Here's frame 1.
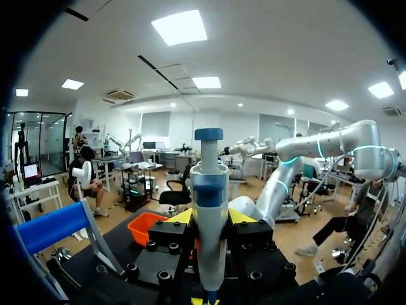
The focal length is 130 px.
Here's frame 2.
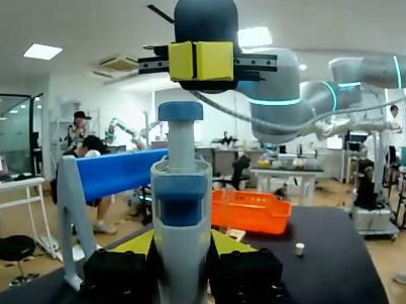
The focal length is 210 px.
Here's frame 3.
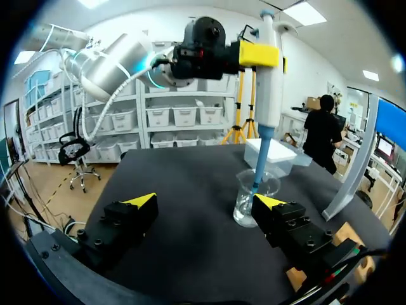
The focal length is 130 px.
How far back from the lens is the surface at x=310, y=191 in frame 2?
1.81 m
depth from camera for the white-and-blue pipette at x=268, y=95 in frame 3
0.12 m
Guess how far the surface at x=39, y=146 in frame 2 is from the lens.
4.46 m
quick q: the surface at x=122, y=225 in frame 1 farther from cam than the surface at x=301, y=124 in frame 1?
No
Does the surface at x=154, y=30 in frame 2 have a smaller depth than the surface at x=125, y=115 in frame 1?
Yes
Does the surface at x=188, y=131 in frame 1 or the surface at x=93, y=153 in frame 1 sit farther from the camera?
The surface at x=188, y=131 in frame 1
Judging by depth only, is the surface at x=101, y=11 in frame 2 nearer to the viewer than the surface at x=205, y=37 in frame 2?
No
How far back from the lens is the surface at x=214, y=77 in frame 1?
2.46 m
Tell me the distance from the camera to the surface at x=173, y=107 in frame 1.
4.68 m
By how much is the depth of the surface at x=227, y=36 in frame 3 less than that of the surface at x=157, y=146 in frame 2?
0.92 m
